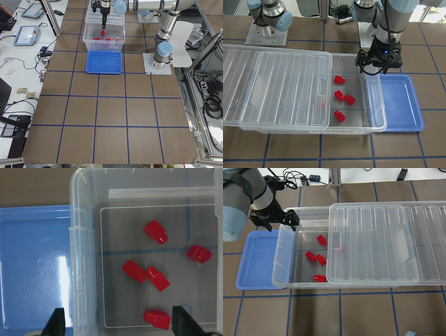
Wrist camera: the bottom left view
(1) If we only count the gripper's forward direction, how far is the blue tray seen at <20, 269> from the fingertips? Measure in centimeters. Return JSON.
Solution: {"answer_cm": 27.1}
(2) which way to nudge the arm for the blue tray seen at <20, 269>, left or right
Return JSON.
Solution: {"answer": "left"}
